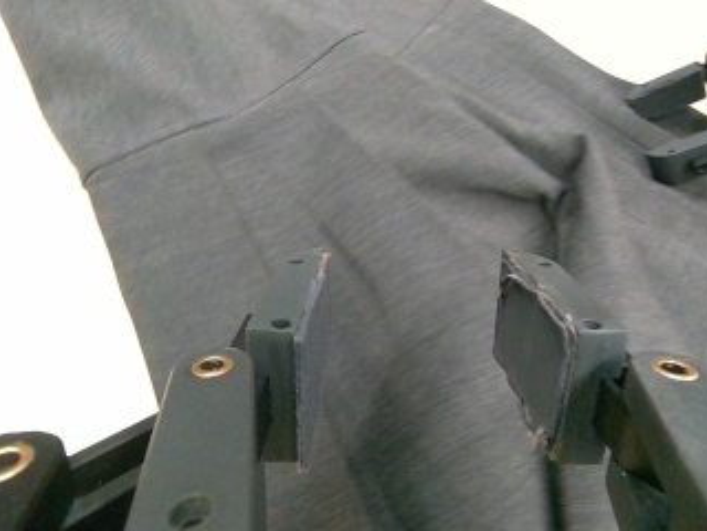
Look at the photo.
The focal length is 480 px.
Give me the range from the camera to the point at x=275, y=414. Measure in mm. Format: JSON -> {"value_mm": 79}
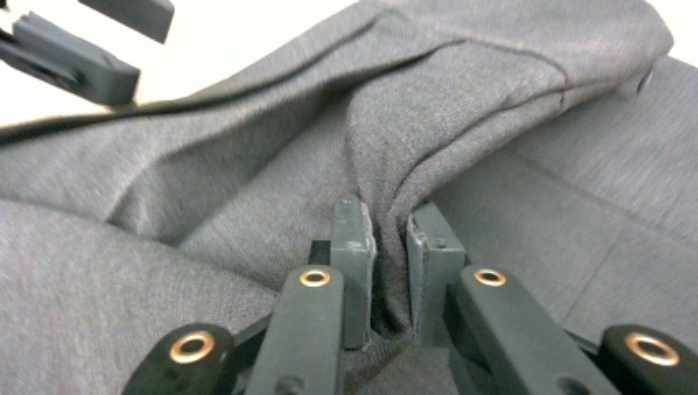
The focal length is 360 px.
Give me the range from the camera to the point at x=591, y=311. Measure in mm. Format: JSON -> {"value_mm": 147}
